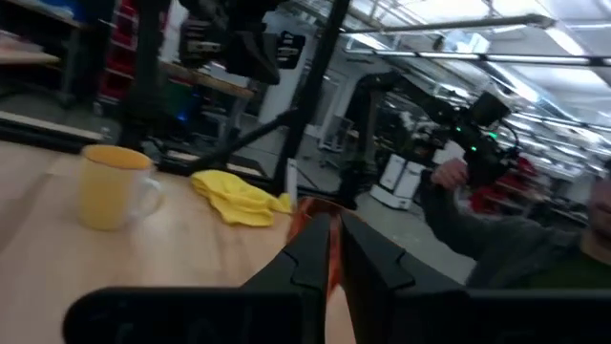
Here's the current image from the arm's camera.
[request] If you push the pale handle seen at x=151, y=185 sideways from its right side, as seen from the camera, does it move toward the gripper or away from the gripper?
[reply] away from the gripper
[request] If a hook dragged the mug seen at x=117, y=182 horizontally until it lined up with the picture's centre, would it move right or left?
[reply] right
